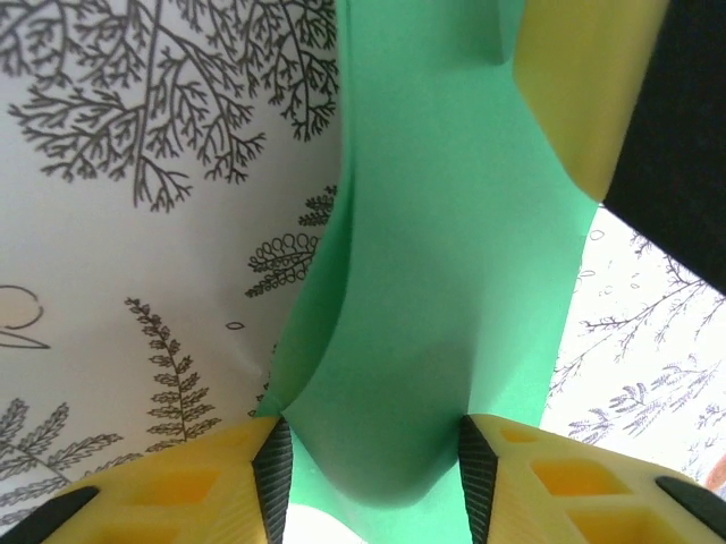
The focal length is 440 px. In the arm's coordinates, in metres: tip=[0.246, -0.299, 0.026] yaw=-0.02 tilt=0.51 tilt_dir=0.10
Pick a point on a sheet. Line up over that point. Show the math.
Sheet: pixel (442, 227)
Going straight down, the gripper lands at: (357, 412)
Error right in the image ≈ 0.020 m
Error up in the image ≈ 0.040 m
Image right, in the arm's axes = (cos(yaw), sin(yaw)) = (cos(-0.02), sin(-0.02)) = (1.000, -0.020)
Image up, in the arm's axes = (-sin(yaw), cos(yaw)) = (0.020, 1.000)
Move = error right · image right + error up · image up = 0.020 · (1.000, -0.020) + 0.040 · (0.020, 1.000) = (0.021, 0.040) m
Goal = tip + move = (0.246, -0.299) + (0.021, 0.040) = (0.267, -0.259) m
Length of the move = √(0.021² + 0.040²) = 0.045 m
Lined up already (within 0.02 m)? 0.045 ≥ 0.02, so no
